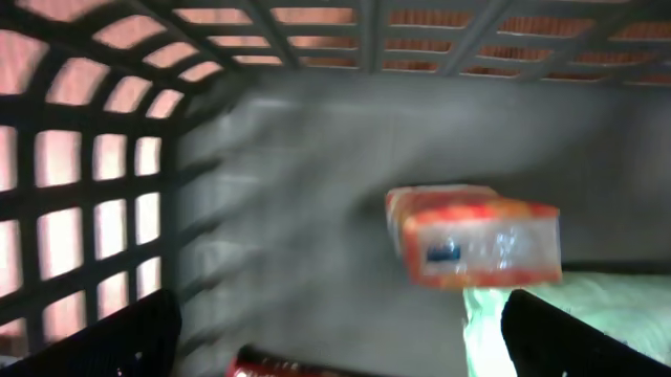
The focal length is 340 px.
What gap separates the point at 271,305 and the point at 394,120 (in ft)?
0.421

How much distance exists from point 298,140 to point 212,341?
13.4 centimetres

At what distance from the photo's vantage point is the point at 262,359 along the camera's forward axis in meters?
0.205

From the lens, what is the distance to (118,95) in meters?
0.136

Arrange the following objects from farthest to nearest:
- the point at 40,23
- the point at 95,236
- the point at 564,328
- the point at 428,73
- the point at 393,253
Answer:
the point at 393,253, the point at 428,73, the point at 95,236, the point at 40,23, the point at 564,328

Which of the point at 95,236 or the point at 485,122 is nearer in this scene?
the point at 95,236

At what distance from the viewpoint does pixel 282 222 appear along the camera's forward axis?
195mm

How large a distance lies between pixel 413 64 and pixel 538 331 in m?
0.117

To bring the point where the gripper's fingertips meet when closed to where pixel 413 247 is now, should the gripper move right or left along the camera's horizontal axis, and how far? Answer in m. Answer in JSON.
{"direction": "right", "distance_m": 0.028}

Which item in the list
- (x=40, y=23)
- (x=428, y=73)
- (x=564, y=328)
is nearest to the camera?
(x=564, y=328)

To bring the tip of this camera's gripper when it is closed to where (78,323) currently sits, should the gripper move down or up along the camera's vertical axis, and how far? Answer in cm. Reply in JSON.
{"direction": "down", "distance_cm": 2.2}

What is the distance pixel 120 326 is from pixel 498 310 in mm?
163

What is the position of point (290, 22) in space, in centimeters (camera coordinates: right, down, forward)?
(-1.6, -5.8, 11.8)

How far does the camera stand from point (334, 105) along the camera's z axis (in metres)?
0.183

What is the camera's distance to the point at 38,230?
12.0 centimetres

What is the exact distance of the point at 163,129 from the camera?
17.1cm

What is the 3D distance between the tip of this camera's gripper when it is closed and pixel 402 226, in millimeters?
47

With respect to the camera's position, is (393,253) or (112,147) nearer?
(112,147)

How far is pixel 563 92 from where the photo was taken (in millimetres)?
172

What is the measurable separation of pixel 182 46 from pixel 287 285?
13.5cm

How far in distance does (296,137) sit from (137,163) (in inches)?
3.12

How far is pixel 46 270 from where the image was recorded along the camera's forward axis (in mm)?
124

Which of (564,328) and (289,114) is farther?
(289,114)

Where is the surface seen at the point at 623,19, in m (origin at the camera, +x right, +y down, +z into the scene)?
(0.087, -0.051, 0.102)

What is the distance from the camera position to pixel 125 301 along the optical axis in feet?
0.536

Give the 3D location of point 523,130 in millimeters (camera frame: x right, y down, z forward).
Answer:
(97, -30, 177)

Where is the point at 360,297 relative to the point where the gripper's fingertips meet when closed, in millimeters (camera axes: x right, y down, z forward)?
(14, 30, 102)
